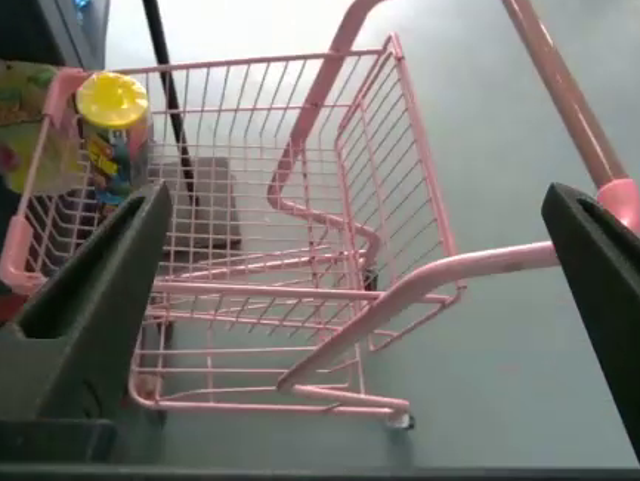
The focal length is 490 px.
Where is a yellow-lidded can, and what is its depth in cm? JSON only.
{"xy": [110, 93], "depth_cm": 49.9}
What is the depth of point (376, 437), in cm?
115.9
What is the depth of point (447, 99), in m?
1.789
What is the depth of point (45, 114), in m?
0.589
